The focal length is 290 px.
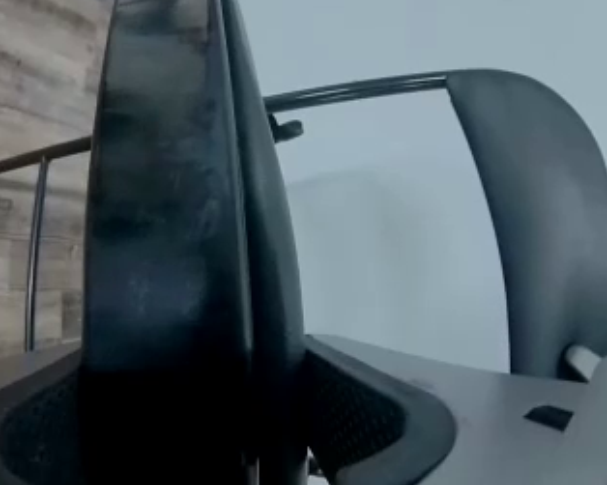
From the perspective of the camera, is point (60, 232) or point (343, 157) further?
point (343, 157)

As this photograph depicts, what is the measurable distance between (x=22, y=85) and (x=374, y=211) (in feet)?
2.708

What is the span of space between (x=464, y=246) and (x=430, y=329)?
0.540 ft

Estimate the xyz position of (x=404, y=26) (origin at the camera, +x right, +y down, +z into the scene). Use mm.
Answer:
(274, -484, 604)

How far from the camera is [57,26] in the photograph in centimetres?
44.0

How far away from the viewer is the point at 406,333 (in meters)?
0.597

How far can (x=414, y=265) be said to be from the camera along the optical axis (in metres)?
0.598

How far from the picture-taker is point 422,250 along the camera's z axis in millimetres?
595

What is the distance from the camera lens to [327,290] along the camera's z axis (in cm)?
65.7

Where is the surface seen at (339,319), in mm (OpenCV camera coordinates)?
(78, 161, 643)

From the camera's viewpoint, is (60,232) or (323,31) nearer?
(60,232)

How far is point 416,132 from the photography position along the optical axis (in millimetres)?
602

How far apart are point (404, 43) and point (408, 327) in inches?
23.75

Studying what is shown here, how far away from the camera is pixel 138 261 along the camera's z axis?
8.0 centimetres

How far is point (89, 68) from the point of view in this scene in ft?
1.788

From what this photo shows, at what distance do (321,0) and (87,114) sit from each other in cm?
72.0
